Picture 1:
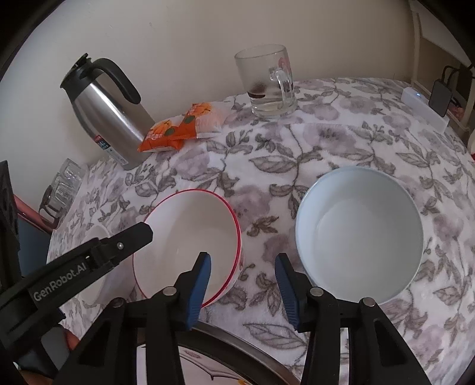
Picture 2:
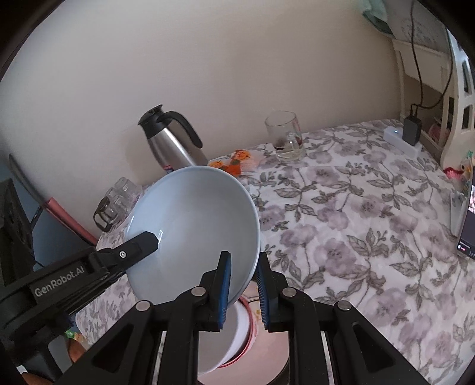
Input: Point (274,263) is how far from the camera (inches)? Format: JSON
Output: {"answer_in": 12.2}
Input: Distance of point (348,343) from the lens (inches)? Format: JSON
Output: {"answer_in": 1.7}
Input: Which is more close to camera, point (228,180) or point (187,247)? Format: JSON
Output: {"answer": "point (228,180)"}
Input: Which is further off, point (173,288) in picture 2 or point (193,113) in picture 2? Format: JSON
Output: {"answer": "point (193,113) in picture 2"}
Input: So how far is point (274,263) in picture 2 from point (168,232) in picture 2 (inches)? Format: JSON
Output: {"answer_in": 8.3}
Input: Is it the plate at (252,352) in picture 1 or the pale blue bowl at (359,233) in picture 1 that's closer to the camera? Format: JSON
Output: {"answer": "plate"}
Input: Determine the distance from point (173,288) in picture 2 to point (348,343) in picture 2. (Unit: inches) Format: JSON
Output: {"answer_in": 5.4}
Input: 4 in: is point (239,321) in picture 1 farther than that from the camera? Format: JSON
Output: {"answer": true}
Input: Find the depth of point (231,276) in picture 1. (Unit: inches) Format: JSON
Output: {"answer_in": 4.7}
